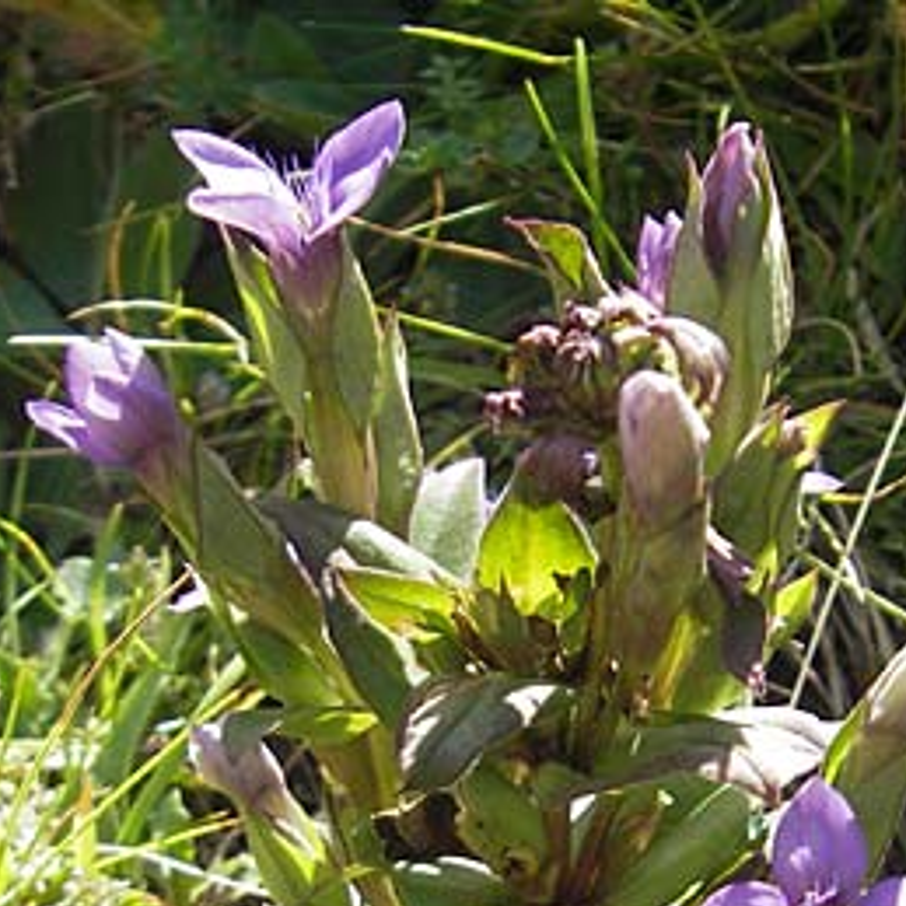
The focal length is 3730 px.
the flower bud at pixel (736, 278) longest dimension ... 34mm.
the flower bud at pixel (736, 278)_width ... 12mm.
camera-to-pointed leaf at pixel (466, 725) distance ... 355mm.
